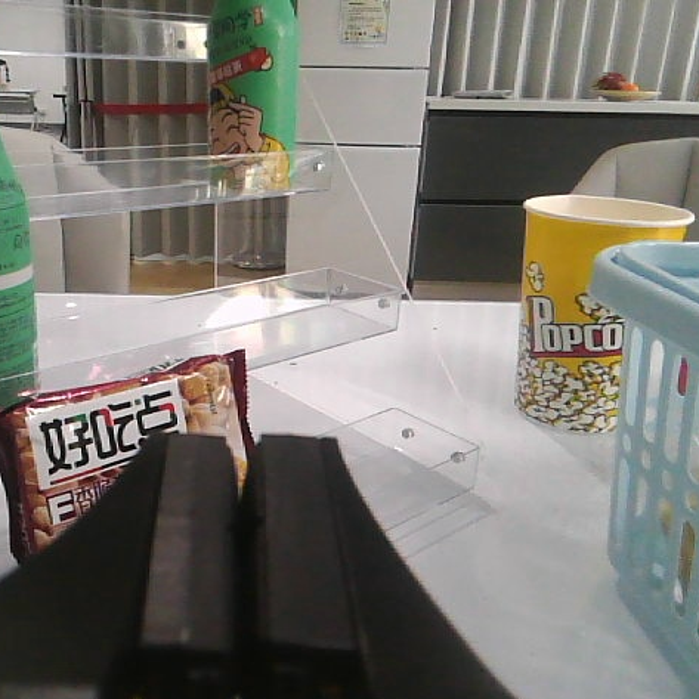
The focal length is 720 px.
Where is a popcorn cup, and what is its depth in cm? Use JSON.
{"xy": [590, 319], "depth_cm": 55.5}
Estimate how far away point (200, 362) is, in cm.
39.1
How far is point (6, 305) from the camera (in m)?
0.355
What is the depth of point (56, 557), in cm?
7.8
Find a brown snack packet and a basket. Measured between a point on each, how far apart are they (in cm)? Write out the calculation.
Brown snack packet: at (124, 442), depth ≈ 35.4 cm
Basket: at (662, 442), depth ≈ 35.3 cm
Gap across the image ≈ 26.0 cm
Depth gap = 35.4 - 35.3 = 0.1 cm
Straight-line distance = √(gap across the image² + depth gap²) = √(26.0² + 0.1²) = 26.0 cm
